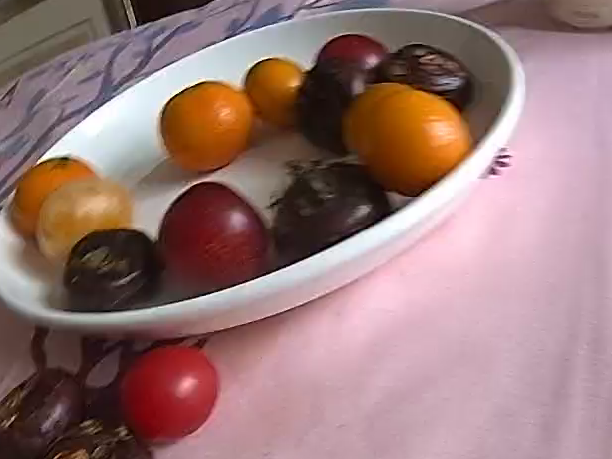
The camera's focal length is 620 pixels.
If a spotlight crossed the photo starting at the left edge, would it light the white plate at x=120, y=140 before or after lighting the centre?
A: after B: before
B: before
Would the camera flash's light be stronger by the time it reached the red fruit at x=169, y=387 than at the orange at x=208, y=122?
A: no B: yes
B: yes
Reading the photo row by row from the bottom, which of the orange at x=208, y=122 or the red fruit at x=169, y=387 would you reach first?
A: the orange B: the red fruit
B: the red fruit
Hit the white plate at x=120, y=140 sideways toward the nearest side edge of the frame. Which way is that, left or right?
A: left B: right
A: left
